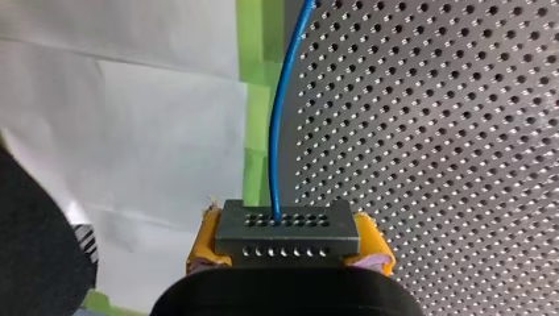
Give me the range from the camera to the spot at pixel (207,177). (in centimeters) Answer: 52.9 centimeters
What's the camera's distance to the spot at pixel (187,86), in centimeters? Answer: 47.1 centimeters
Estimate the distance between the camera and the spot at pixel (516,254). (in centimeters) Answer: 47.1 centimeters
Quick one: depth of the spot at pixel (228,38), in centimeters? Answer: 42.9 centimeters
